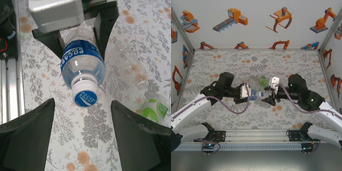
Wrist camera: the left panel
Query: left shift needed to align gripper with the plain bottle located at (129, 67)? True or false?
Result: false
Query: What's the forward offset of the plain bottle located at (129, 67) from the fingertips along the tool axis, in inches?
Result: Estimated 11.0 in.
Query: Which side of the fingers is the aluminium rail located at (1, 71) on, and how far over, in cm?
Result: Approximately 25.2 cm to the left.
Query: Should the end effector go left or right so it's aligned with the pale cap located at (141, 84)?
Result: From what I can see, right.
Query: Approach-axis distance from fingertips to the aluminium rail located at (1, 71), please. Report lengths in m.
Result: 0.224 m in the pointing direction.
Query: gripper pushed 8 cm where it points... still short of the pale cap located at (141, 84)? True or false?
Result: true
